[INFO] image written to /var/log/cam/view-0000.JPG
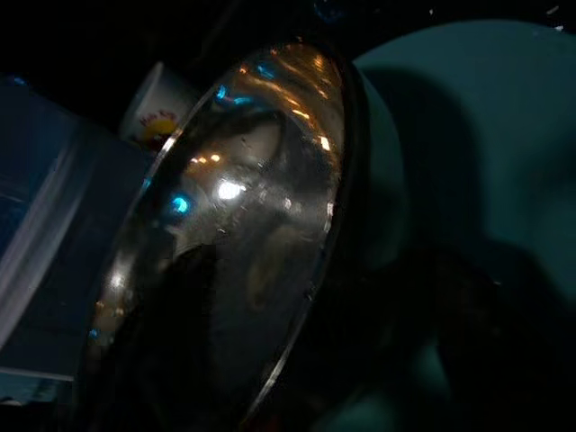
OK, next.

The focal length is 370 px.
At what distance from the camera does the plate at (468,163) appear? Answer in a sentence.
The plate at (468,163) lies at roughly 12.4 cm from the camera.

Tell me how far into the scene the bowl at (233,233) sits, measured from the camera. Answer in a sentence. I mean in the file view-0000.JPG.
Measured from the camera, the bowl at (233,233) is 18.4 cm away.

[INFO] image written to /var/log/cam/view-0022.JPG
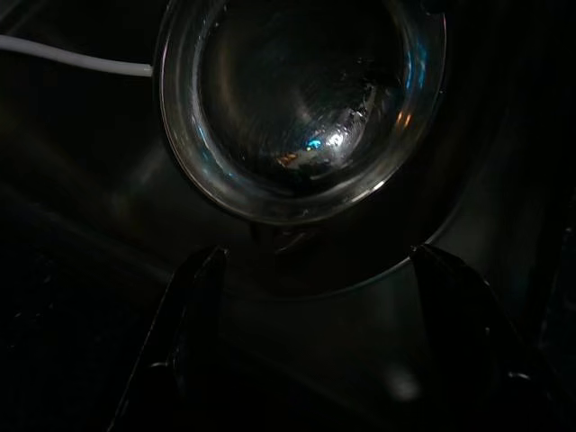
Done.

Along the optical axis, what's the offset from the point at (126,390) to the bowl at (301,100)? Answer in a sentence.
Relative to the camera, the bowl at (301,100) is deeper than the point at (126,390) by 14.7 cm.

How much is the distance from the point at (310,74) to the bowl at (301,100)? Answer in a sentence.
The direct distance between the point at (310,74) and the bowl at (301,100) works out to 1.5 cm.

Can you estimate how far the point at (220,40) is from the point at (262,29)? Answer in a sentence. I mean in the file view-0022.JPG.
The estimated distance from the point at (220,40) to the point at (262,29) is 2.3 cm.

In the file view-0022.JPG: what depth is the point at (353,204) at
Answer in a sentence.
The distance from the camera to the point at (353,204) is 21.3 cm.

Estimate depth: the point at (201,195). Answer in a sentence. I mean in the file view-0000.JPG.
In camera coordinates, the point at (201,195) has a depth of 19.9 cm.

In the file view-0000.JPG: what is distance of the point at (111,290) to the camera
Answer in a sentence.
The estimated depth of the point at (111,290) from the camera is 19.2 cm.

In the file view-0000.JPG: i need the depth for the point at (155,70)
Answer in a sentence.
The z-distance from the camera to the point at (155,70) is 35.8 cm.

